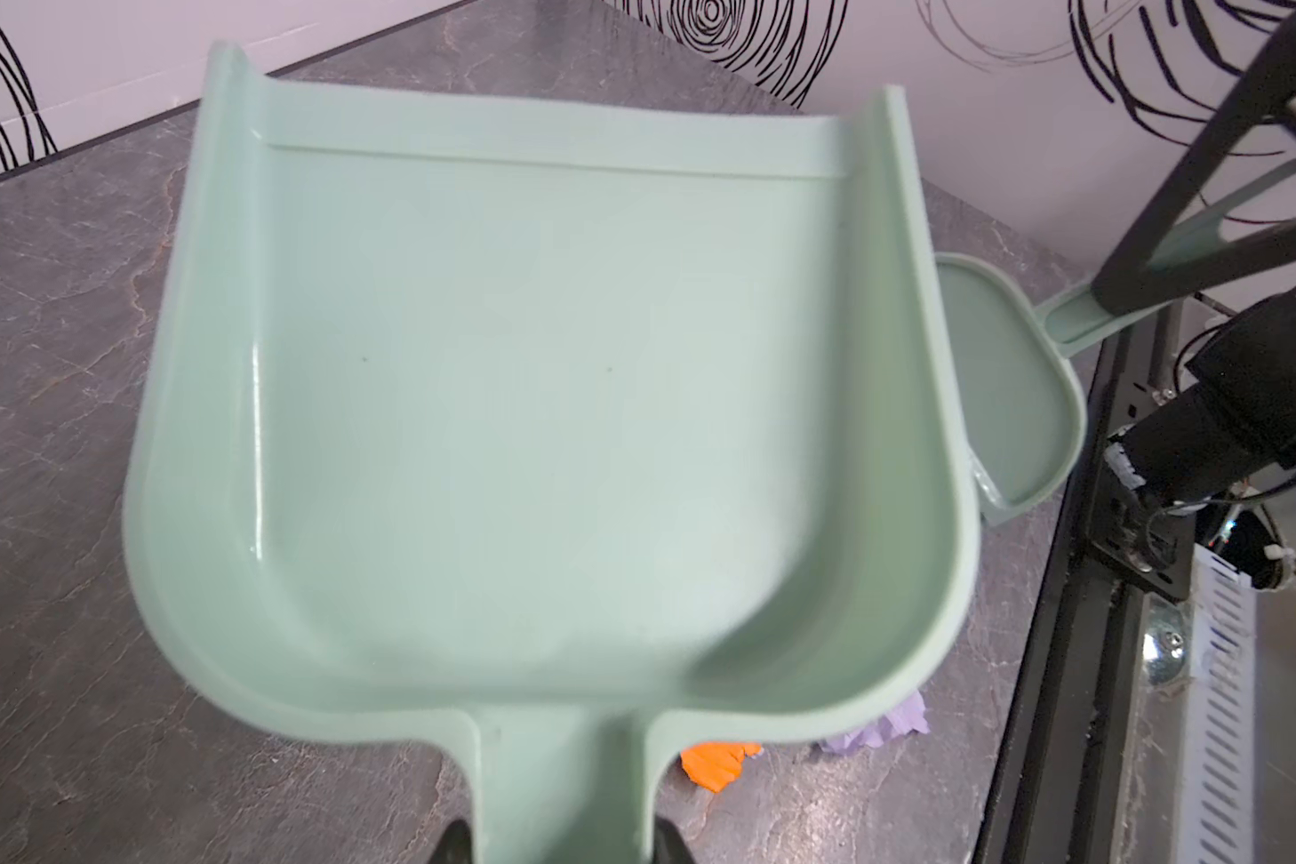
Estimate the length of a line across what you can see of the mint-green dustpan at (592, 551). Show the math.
True size ≈ 13.3 cm
Endpoints: (124, 521), (972, 577)
Apparent size = √((972 − 124)² + (577 − 521)²) = 850 px
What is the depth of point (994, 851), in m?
0.298
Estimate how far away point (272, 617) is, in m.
0.114
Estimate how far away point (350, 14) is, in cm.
58.5
